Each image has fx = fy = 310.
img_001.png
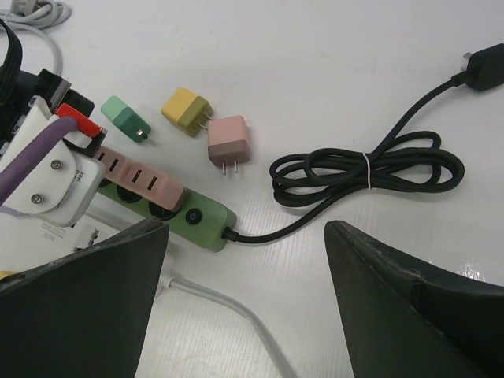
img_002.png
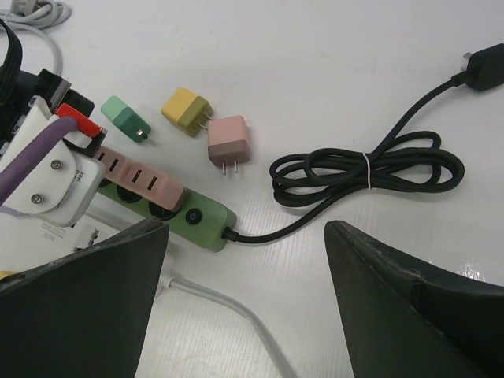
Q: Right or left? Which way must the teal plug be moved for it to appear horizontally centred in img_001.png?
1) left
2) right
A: 2
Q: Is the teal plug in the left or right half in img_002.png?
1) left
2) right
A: 1
